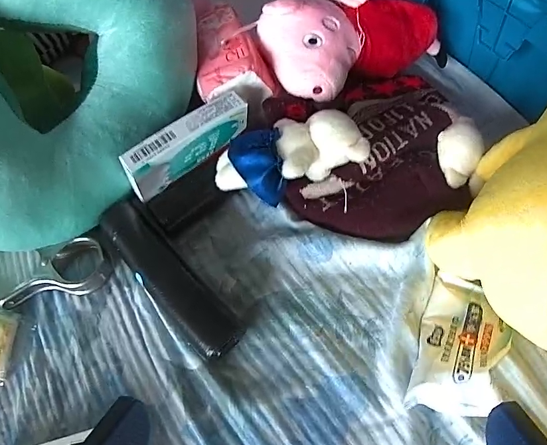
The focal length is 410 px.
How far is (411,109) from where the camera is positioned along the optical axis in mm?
353

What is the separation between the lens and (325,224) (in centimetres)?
30.5

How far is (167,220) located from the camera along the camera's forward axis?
1.003ft

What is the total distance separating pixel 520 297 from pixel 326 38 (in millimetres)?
255

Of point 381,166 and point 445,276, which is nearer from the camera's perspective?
point 445,276

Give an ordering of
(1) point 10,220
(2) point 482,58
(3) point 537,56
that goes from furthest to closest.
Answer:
(2) point 482,58 → (3) point 537,56 → (1) point 10,220

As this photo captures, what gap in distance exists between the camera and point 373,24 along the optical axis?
0.344 m

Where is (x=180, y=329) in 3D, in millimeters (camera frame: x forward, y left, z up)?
(264, 64, -70)

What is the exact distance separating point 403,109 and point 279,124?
12.4 centimetres

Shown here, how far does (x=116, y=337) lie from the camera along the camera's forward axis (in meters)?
0.278

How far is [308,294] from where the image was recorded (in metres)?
0.289

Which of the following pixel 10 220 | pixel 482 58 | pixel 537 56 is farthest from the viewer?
pixel 482 58

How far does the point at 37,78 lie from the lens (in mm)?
295

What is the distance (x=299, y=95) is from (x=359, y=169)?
0.084 m

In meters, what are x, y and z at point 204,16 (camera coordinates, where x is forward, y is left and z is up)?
(0.364, 0.071, 0.205)

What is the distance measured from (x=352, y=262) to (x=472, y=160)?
4.90 inches

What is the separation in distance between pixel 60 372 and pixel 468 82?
49.4 centimetres

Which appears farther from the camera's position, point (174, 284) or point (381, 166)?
point (381, 166)

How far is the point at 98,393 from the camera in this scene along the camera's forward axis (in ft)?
0.840

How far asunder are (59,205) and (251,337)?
6.65 inches

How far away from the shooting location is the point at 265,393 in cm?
25.3

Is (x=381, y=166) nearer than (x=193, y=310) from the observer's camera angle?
No

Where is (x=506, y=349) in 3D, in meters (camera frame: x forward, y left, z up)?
(0.238, -0.160, -0.084)
